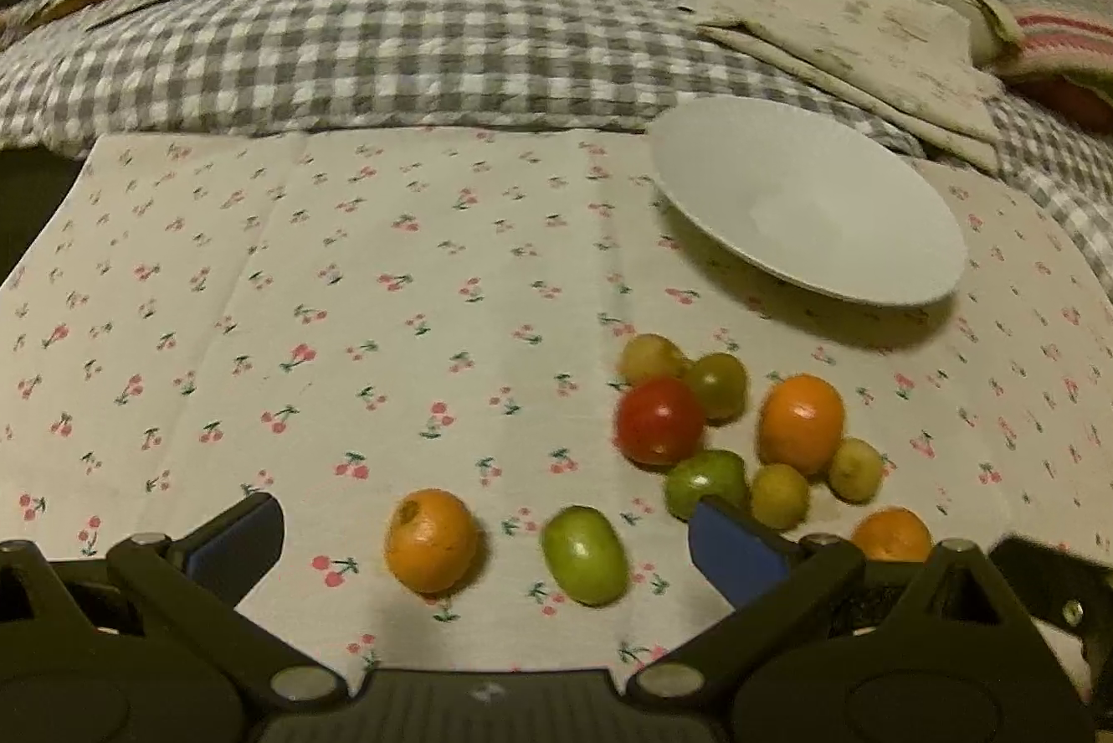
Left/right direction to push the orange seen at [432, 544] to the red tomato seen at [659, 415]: right.
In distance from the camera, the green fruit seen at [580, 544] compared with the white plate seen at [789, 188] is closer.
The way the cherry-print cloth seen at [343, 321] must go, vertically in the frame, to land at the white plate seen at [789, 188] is up.
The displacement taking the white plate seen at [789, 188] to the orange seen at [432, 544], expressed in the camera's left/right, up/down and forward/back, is 22.3 cm to the left, 17.4 cm down and 17.8 cm back.
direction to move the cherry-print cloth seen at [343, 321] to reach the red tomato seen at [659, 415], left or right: right
